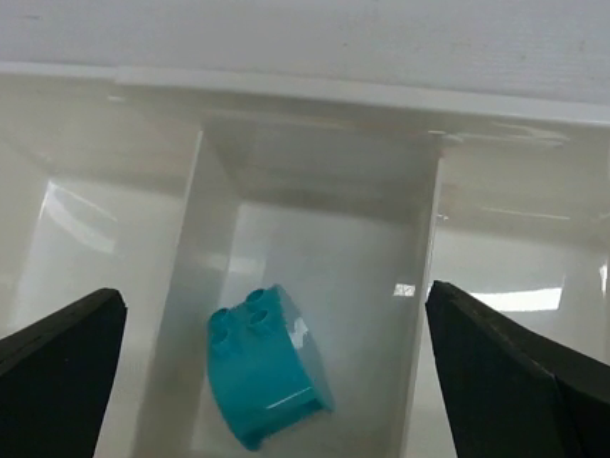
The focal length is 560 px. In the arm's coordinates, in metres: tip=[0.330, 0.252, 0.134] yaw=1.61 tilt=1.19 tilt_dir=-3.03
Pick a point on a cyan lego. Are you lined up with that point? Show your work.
Cyan lego: at (268, 379)
Where the gripper would land if it went straight down: (326, 340)
Offset right in the image ≈ -0.016 m
Offset up in the image ≈ -0.018 m
Image right, in the arm's axes = (cos(yaw), sin(yaw)) = (cos(1.61), sin(1.61)) = (-0.039, 0.999)
Image up, in the arm's axes = (-sin(yaw), cos(yaw)) = (-0.999, -0.039)
Move = offset right × image right + offset up × image up = -0.016 × (-0.039, 0.999) + (-0.018) × (-0.999, -0.039) = (0.019, -0.015) m
Target = tip + move = (0.330, 0.252) + (0.019, -0.015) = (0.349, 0.237) m
Length of the move = √(0.019² + (-0.015)²) = 0.024 m
Lined up (within 0.02 m)? 0.024 ≥ 0.02, so no
